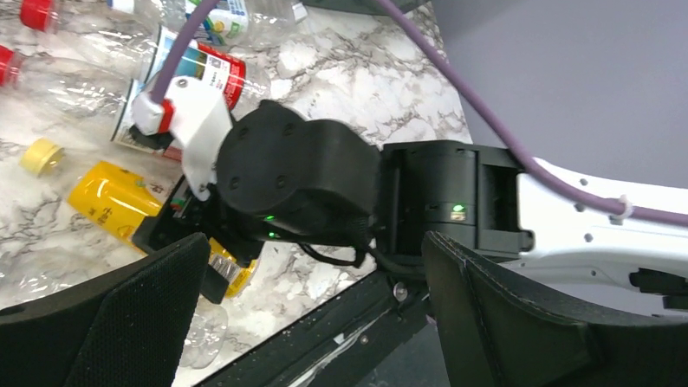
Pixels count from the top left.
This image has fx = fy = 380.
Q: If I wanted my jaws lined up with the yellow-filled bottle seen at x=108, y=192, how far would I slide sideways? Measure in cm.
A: left 18.5 cm
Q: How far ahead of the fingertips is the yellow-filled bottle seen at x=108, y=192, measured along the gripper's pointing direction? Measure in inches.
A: around 4.9 in
